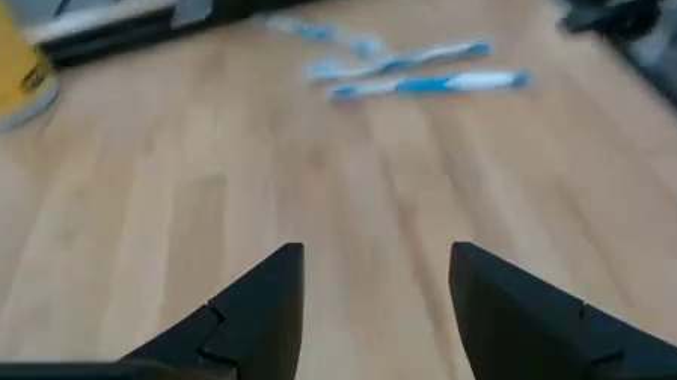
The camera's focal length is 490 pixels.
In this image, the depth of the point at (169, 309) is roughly thirty-six centimetres.
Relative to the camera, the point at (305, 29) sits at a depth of fifty-eight centimetres.
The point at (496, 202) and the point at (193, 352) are thirty-three centimetres apart.
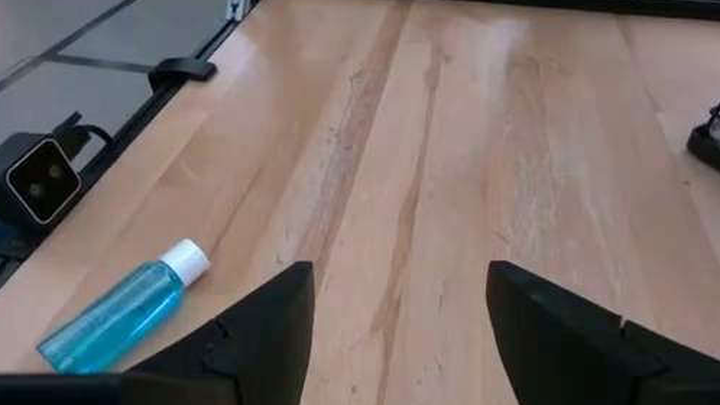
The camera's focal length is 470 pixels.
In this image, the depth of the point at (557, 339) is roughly eight centimetres.
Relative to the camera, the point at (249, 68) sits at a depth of forty-five centimetres.
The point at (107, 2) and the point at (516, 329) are three hundred fifteen centimetres apart.
